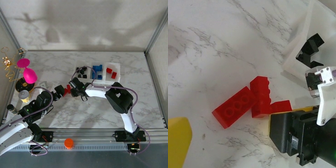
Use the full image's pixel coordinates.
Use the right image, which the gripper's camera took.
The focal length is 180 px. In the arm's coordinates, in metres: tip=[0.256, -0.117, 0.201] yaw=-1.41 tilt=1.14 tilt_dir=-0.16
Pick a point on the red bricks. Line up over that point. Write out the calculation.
Red bricks: at (236, 107)
Spot straight below the gripper: (198, 152)
Gap right in the image ≈ 0.035 m
Gap up in the image ≈ 0.065 m
Image right, in the arm's axes = (cos(yaw), sin(yaw)) = (cos(-1.41), sin(-1.41)) = (0.160, -0.987)
Image up, in the arm's axes = (-sin(yaw), cos(yaw)) = (0.987, 0.160)
Move = gap right × image right + gap up × image up = 0.035 × (0.160, -0.987) + 0.065 × (0.987, 0.160) = (0.070, -0.024) m
Goal = tip + move = (0.256, -0.117) + (0.070, -0.024) = (0.326, -0.141) m
Length of the move = √(0.070² + (-0.024)²) = 0.074 m
Lined up to begin with (within 0.02 m)? 0.074 ≥ 0.02, so no
